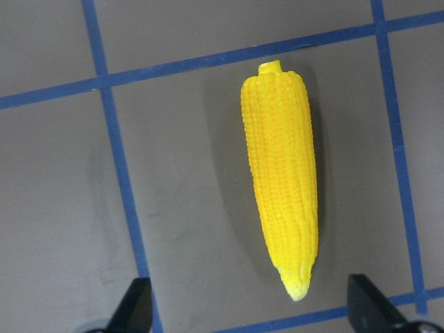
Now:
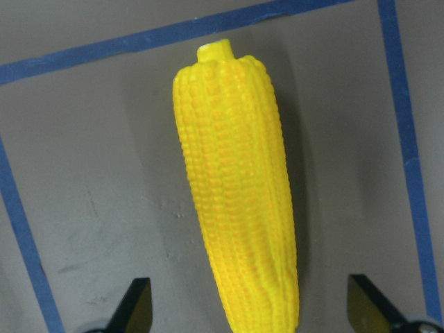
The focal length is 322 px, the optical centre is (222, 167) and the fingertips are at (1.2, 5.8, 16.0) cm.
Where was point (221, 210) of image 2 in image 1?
[271, 167]
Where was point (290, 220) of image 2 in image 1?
[314, 178]
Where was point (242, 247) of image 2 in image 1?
[283, 191]
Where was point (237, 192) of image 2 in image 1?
[282, 155]
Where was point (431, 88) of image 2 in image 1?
[413, 98]
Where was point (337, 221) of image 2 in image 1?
[345, 189]
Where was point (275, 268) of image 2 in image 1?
[304, 208]
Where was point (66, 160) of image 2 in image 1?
[161, 138]
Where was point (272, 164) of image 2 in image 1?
[305, 139]
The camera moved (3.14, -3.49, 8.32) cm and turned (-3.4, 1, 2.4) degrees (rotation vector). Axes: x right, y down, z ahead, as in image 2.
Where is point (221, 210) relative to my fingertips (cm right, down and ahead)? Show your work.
Same point in image 1: (271, 167)
Lens distortion: small
Corrected for the turn = (271, 167) rotated by (3.4, -1, -2.4) degrees = (265, 146)
Parallax in y = 146 − 210 = -64 px
Pixels from centre = 146 − 167 = -21 px
Depth = (focal length × move down − pixels from centre × move ahead) ÷ parallax = (322 × (-3.49) − (-21) × 8.32) ÷ (-64) = (-1123.78 − (-174.72)) ÷ (-64) = -949.06 ÷ (-64) = 14.8 cm
Right of the camera = (x − centre x) × depth ÷ focal length = (221 − 222) × 14.8 ÷ 322 = 0.0 cm
Down from the camera = (y − centre y) × depth ÷ focal length = (210 − 167) × 14.8 ÷ 322 = 2.0 cm
Offset = (right, down, depth) − fingertips = (0.0, 2.0, 14.8) − (1.2, 5.8, 16.0) = (-1.2, -3.8, -1.2) cm
If I closed now, would that point be between the fingertips? no
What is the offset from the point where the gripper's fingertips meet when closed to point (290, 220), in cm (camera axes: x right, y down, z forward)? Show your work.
Same point in image 1: (314, 178)
Lens distortion: small
Corrected for the turn = (314, 178) rotated by (3.4, -1, -2.4) degrees = (308, 155)
Parallax in y = 155 − 220 = -65 px
Pixels from centre = 155 − 167 = -12 px
Depth = (focal length × move down − pixels from centre × move ahead) ÷ parallax = (322 × (-3.49) − (-12) × 8.32) ÷ (-65) = (-1123.78 − (-99.84)) ÷ (-65) = -1023.94 ÷ (-65) = 15.8 cm
Right of the camera = (x − centre x) × depth ÷ focal length = (290 − 222) × 15.8 ÷ 322 = 3.3 cm
Down from the camera = (y − centre y) × depth ÷ focal length = (220 − 167) × 15.8 ÷ 322 = 2.6 cm
Offset = (right, down, depth) − fingertips = (3.3, 2.6, 15.8) − (1.2, 5.8, 16.0) = (2.1, -3.2, -0.2) cm
If I closed now, would that point be between the fingertips? no
